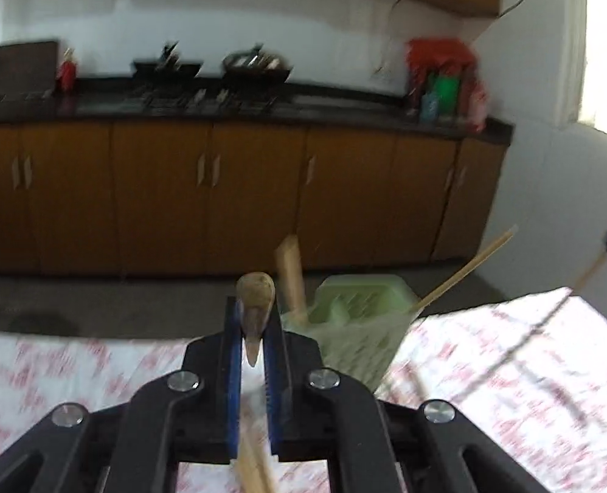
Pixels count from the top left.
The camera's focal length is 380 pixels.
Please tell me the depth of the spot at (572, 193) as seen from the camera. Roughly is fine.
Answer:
Roughly 139 cm.
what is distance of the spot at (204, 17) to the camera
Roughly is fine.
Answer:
I'd say 151 cm.
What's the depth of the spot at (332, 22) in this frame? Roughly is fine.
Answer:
171 cm from the camera.
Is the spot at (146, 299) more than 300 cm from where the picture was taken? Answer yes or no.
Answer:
No.
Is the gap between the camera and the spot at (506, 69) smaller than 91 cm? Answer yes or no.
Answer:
No.
